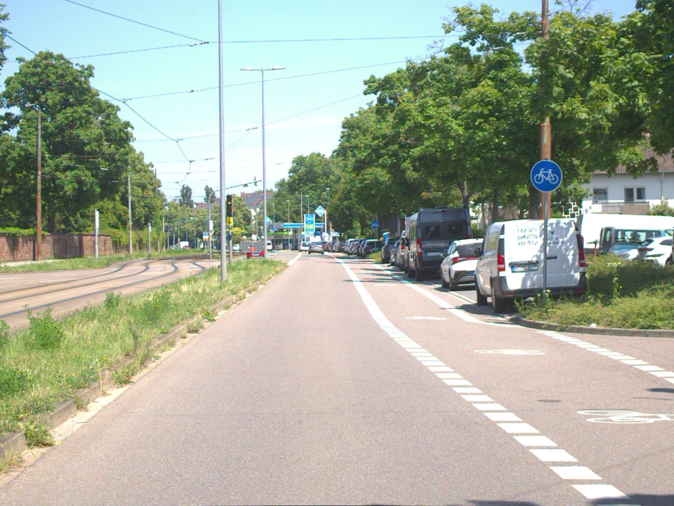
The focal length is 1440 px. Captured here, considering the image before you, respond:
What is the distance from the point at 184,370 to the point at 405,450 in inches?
246

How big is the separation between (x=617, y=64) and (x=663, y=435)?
17362 millimetres

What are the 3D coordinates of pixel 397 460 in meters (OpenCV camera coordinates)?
(0.42, 1.44, 10.11)

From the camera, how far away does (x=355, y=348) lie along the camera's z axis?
1985 cm

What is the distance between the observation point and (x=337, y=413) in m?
12.5

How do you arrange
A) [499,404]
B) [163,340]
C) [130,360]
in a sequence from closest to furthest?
[499,404] → [130,360] → [163,340]

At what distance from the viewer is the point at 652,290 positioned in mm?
26317

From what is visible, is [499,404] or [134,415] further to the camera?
[499,404]

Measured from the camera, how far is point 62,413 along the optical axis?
11.4m

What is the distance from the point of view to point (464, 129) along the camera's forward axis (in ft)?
159

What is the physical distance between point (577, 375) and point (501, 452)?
582cm

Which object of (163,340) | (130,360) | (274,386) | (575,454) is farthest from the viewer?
(163,340)

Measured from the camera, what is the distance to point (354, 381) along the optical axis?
50.2ft

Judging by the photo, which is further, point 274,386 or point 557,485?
point 274,386

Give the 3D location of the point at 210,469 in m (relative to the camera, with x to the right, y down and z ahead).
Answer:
(-0.83, 1.41, 9.51)

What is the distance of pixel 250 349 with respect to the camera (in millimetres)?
19185

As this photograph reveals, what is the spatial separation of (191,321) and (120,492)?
1396cm

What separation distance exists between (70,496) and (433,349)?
11.5 m

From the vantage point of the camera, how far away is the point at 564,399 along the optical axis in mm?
13910

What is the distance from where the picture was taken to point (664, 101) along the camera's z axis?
88.7 ft

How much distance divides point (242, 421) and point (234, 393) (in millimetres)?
1814

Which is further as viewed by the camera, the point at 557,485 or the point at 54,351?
the point at 54,351

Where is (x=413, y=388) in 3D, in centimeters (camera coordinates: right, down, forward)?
(77, 136, 1465)
